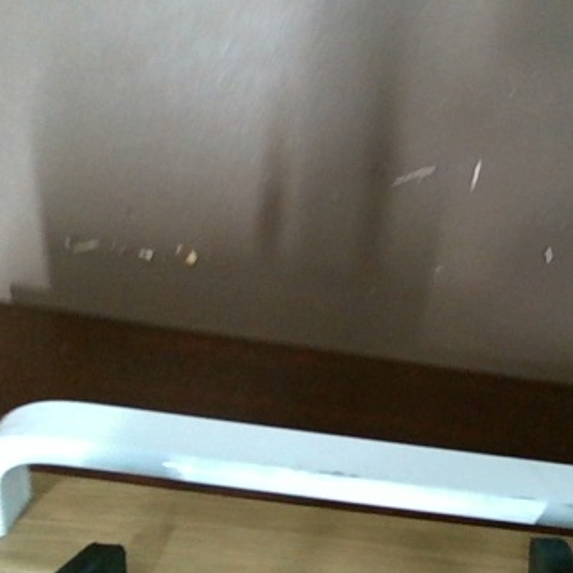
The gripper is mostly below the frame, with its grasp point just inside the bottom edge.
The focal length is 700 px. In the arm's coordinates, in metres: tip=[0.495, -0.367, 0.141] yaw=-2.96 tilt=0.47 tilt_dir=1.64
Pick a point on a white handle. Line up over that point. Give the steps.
White handle: at (174, 446)
Going straight down, the gripper lands at: (361, 253)
Offset right in the picture ≈ -0.029 m
Offset up in the picture ≈ 0.035 m (measured in the arm's xy plane; from this camera angle, the point appears below the landing spot)
Picture right, in the arm's axes = (cos(yaw), sin(yaw)) = (cos(-2.96), sin(-2.96)) = (-0.984, -0.181)
Picture up, in the arm's axes = (-sin(yaw), cos(yaw)) = (0.181, -0.984)
Move = offset right · picture right + offset up · picture up = -0.029 · (-0.984, -0.181) + 0.035 · (0.181, -0.984) = (0.035, -0.029) m
Target = tip + move = (0.495, -0.367) + (0.035, -0.029) = (0.530, -0.396) m
Distance to move = √(0.035² + (-0.029)²) = 0.045 m
Lined up to begin with (within 0.02 m)? 0.045 ≥ 0.02, so no
